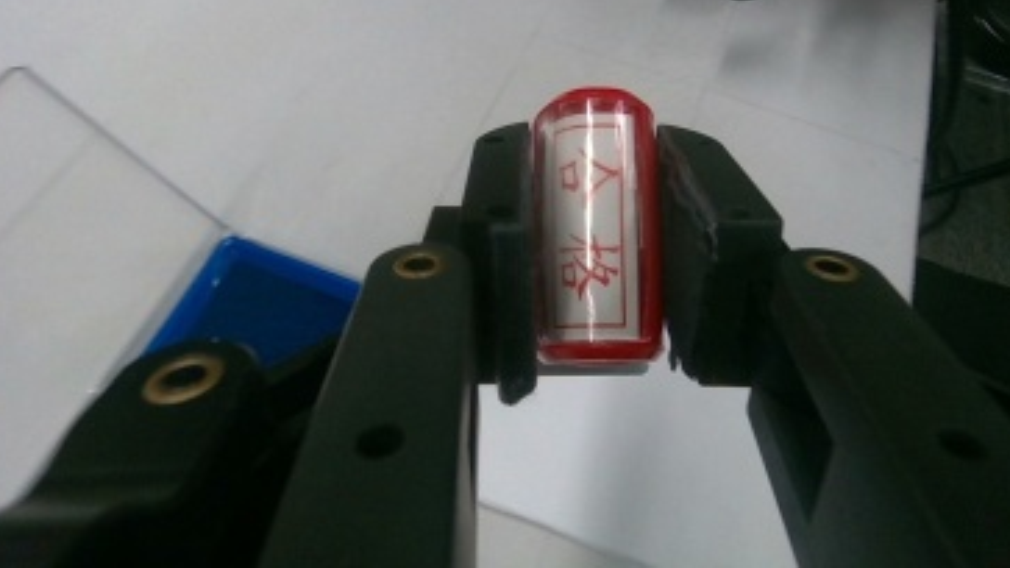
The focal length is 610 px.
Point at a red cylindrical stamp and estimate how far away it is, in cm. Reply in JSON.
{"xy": [596, 257], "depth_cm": 10.2}
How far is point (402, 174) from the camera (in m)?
0.268
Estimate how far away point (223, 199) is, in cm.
25.8
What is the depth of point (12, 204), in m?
0.251
